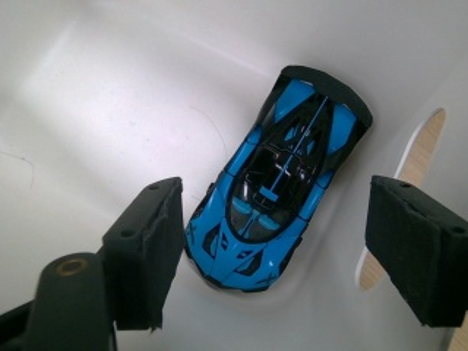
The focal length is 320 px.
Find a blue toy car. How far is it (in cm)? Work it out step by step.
Pixel: (256, 208)
Edge pixels: (214, 282), (336, 81)
Apparent size = sqrt((336 - 214)^2 + (282 - 81)^2) = 235 px
Actual size: about 15.2 cm
Distance = focal length * actual size / apparent size = 320 * 15.2 / 235 = 20.7 cm
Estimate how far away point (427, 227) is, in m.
0.073
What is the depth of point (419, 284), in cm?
7.6
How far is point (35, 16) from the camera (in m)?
0.216
